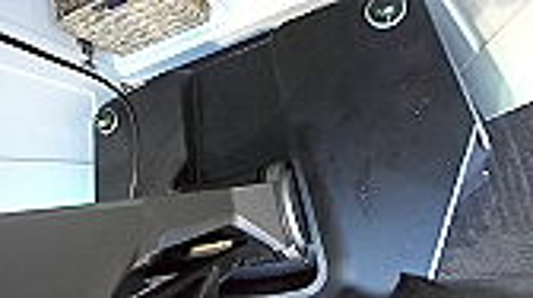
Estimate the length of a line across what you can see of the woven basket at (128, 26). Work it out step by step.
Physical span ~ 29.5 cm
Edges: (65, 26), (191, 26)
Span in pixels = 191 - 65 = 126 px
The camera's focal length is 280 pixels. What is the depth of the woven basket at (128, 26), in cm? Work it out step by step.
Depth = focal length * physical span / span in pixels = 280 * 29.5 / 126 = 65.6 cm
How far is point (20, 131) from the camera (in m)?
0.555
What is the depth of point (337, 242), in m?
0.371
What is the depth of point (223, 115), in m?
0.517
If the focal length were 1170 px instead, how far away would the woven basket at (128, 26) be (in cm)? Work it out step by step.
Depth = focal length * physical span / span in pixels = 1170 * 29.5 / 126 = 273.9 cm
